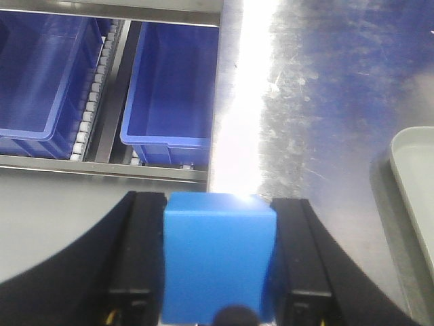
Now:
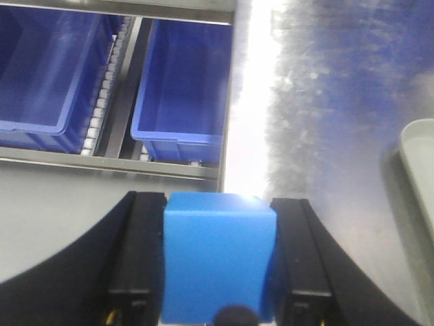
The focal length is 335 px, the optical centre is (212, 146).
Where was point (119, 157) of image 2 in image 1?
[109, 162]
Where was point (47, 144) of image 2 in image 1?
[35, 150]
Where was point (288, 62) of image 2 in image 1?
[275, 67]
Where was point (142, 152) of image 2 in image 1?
[133, 156]
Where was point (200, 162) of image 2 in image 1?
[192, 165]
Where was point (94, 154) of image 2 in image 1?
[84, 159]
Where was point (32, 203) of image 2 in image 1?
[22, 209]
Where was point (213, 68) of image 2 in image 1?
[204, 69]
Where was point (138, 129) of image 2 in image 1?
[128, 133]
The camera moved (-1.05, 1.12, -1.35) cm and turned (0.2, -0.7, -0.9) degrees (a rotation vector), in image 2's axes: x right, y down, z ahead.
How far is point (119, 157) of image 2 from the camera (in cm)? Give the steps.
Match in image 1: (109, 162)
Lens distortion: small
Without the rotation = (109, 162) rotated by (-0.2, 0.7, 0.9) degrees = (113, 162)
Shift in x = 113 - 119 = -6 px, too small to triangulate
Depth by eye ≈ 94.0 cm
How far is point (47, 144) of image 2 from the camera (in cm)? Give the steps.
Match in image 1: (35, 150)
Lens distortion: small
Without the rotation = (35, 150) rotated by (-0.2, 0.7, 0.9) degrees = (40, 148)
Shift in x = 40 - 47 = -7 px, too small to triangulate
Depth by eye ≈ 86.9 cm
